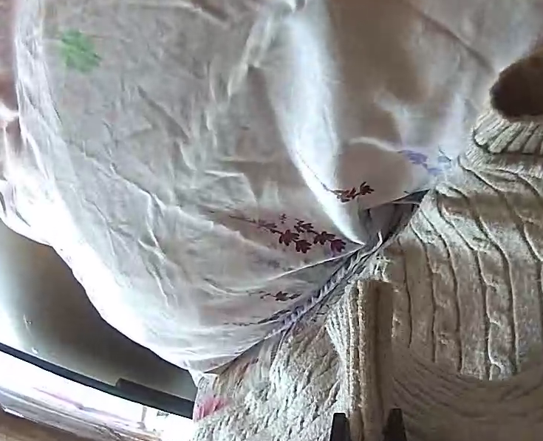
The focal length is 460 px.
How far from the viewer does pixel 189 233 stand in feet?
0.779

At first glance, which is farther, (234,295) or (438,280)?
(234,295)

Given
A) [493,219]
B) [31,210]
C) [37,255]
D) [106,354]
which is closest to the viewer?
[493,219]

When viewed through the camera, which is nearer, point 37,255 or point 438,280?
point 438,280

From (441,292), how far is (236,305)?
0.129 metres

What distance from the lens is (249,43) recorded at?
0.156 meters

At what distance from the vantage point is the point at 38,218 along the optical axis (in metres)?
0.318

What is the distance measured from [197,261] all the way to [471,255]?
0.145 meters

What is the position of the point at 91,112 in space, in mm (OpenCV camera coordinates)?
(-89, -55, 208)

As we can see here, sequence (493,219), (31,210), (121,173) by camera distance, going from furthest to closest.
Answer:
1. (31,210)
2. (121,173)
3. (493,219)

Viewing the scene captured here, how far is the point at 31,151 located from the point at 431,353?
0.828 ft

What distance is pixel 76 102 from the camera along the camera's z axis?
208mm

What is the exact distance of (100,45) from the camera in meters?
0.178

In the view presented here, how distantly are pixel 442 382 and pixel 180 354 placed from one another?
23.9cm

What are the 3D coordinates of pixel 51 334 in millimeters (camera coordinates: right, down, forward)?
(-379, 168, 688)

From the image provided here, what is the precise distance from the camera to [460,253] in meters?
0.186

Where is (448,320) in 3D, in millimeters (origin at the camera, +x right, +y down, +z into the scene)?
(74, 41, 176)

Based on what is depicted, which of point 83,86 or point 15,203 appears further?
point 15,203

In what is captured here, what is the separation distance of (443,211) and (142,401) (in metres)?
0.704

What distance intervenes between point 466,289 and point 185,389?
721 mm

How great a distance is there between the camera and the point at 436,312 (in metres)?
0.183

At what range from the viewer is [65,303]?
2.236ft

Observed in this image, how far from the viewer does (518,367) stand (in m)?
0.141
